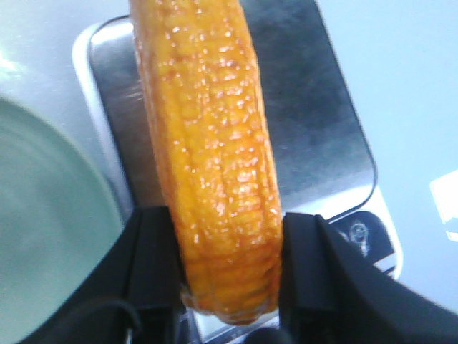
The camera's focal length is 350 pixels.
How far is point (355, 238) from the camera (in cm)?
21.5
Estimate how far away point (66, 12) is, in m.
0.215
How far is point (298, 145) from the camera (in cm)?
19.9
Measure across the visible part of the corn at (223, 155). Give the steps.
Real size: about 3.5 cm
Opposite edges: (156, 168), (271, 147)
Apparent size = sqrt((271 - 156)^2 + (168 - 147)^2) = 117 px
